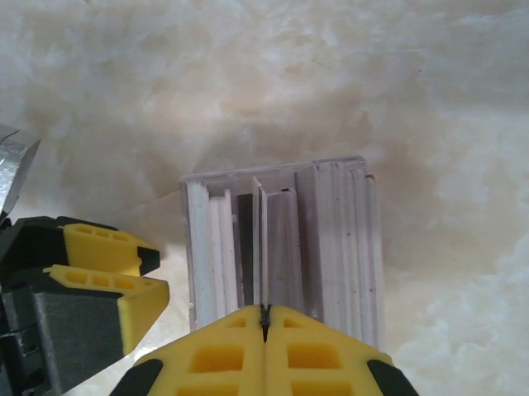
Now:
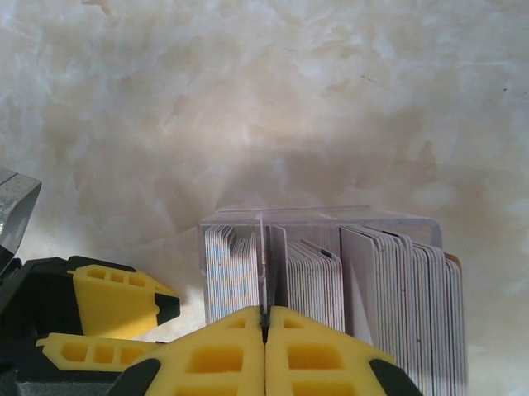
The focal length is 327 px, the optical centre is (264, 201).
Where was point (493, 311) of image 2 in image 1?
[416, 244]
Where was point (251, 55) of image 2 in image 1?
[221, 42]
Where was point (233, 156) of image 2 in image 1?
[206, 128]
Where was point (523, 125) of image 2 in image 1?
[433, 98]
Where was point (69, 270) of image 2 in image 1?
[59, 225]
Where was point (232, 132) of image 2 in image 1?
[206, 108]
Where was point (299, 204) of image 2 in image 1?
[264, 167]
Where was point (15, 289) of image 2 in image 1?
[15, 238]
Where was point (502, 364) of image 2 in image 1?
[423, 284]
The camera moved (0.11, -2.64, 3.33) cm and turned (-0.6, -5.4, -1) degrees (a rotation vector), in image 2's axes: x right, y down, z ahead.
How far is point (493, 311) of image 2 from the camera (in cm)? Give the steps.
In image 1: (416, 244)
Lens distortion: small
Corrected for the turn = (416, 244) rotated by (0.6, 5.4, 1) degrees = (454, 246)
Shift in y = 246 − 311 = -65 px
Pixels from centre = 246 − 201 = 45 px
Depth = (focal length × move down − pixels from centre × move ahead) ÷ shift = (327 × (-2.64) − 45 × 3.33) ÷ (-65) = (-863.28 − 149.85) ÷ (-65) = -1013.13 ÷ (-65) = 15.6 cm
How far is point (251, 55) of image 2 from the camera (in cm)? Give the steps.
In image 1: (221, 42)
Lens distortion: small
Corrected for the turn = (221, 42) rotated by (0.6, 5.4, 1) degrees = (255, 38)
Shift in y = 38 − 55 = -17 px
Pixels from centre = 38 − 201 = -163 px
Depth = (focal length × move down − pixels from centre × move ahead) ÷ shift = (327 × (-2.64) − (-163) × 3.33) ÷ (-17) = (-863.28 − (-542.79)) ÷ (-17) = -320.49 ÷ (-17) = 18.9 cm
